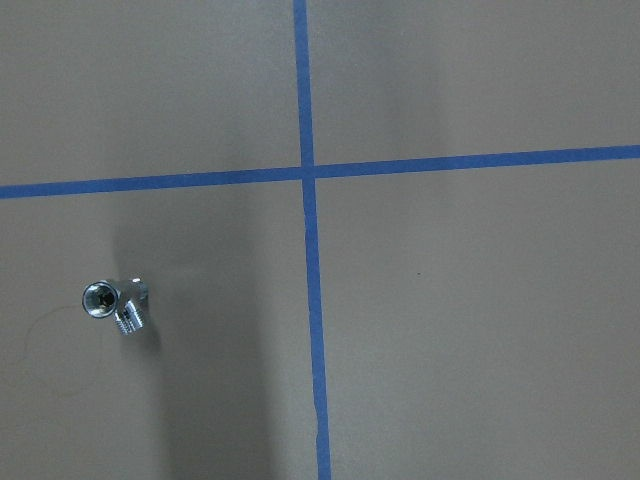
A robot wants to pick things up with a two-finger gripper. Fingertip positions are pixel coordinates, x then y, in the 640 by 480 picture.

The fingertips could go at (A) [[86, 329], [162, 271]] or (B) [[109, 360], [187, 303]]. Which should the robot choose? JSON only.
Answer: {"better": "A", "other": "slips"}

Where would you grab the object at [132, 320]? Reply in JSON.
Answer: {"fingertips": [[99, 319], [150, 286]]}

